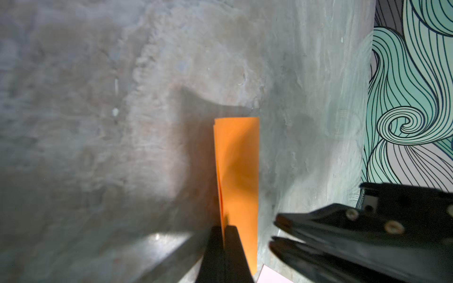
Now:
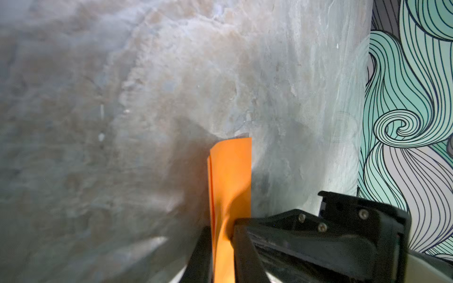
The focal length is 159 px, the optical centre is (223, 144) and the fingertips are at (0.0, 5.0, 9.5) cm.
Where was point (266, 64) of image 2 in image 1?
[273, 52]
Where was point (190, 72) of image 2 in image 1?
[201, 53]
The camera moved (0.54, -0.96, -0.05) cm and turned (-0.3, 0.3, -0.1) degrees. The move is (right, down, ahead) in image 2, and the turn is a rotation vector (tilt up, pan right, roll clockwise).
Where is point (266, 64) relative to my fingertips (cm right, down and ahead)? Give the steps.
Same point in image 1: (273, 52)
Lens distortion: small
With the camera's turn undone = (273, 52) rotated by (0.3, -0.3, 0.1) degrees = (272, 51)
Shift in y = 51 - 64 = -13 px
Pixels from centre = 51 - 144 = -93 px
Depth = (focal length × move down - pixels from centre × move ahead) / shift = (159 × (-0.96) - (-93) × (-0.05)) / (-13) = (-152.64 - 4.65) / (-13) = -157.29 / (-13) = 12.1 cm
Right of the camera ≈ 3.3 cm
Down from the camera ≈ -5.7 cm
Offset = (right, down, depth) - fingertips = (3.3, -5.7, 12.1) - (0.0, 5.0, 9.5) = (3.3, -10.7, 2.6) cm
Between the fingers? no
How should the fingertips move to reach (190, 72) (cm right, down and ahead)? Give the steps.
Same point in image 1: (201, 53)
Lens distortion: small
With the camera's turn undone = (201, 53) rotated by (0.3, -0.3, 0.1) degrees = (200, 52)
Shift in y = 52 - 72 = -20 px
Pixels from centre = 52 - 144 = -92 px
Depth = (focal length × move down - pixels from centre × move ahead) / shift = (159 × (-0.96) - (-92) × (-0.05)) / (-20) = (-152.64 - 4.6) / (-20) = -157.24 / (-20) = 7.9 cm
Right of the camera ≈ -1.6 cm
Down from the camera ≈ -3.4 cm
Offset = (right, down, depth) - fingertips = (-1.6, -3.4, 7.9) - (0.0, 5.0, 9.5) = (-1.6, -8.4, -1.6) cm
Between the fingers? no
